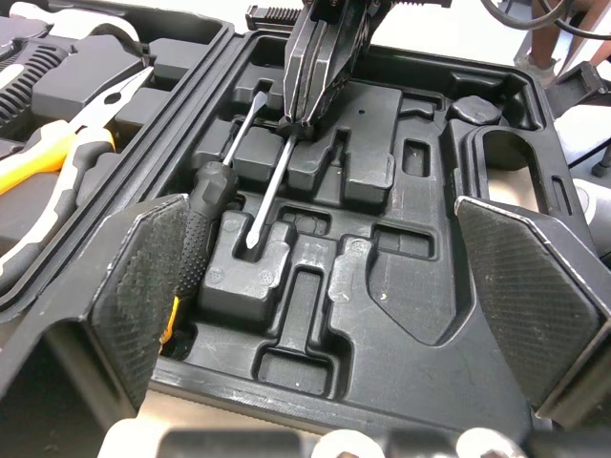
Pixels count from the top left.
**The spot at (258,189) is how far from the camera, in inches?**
It's 7.3 inches away.

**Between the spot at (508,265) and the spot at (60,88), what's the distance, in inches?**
That's roughly 8.7 inches.

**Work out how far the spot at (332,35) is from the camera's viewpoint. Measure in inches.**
7.5 inches from the camera.

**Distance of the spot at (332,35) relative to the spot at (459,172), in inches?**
It's about 3.7 inches.

